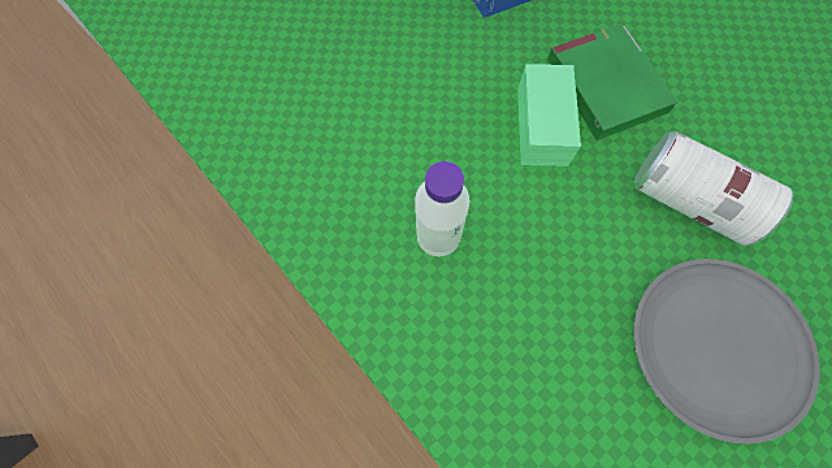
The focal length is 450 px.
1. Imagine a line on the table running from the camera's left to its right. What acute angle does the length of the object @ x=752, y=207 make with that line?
33 degrees
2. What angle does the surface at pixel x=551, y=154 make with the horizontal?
90 degrees
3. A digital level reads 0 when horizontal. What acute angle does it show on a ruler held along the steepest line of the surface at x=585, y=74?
0 degrees
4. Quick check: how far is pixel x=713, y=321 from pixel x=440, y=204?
30.1 cm
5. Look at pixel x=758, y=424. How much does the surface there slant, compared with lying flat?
25 degrees
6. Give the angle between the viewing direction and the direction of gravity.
19 degrees
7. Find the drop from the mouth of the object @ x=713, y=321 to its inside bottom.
1.1 cm
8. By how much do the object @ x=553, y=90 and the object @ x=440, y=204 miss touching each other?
9.9 cm
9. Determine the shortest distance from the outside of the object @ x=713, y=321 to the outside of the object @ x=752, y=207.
1.9 cm
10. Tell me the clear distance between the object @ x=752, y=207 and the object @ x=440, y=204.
18.4 cm
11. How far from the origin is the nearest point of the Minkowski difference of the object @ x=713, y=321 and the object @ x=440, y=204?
18.1 cm
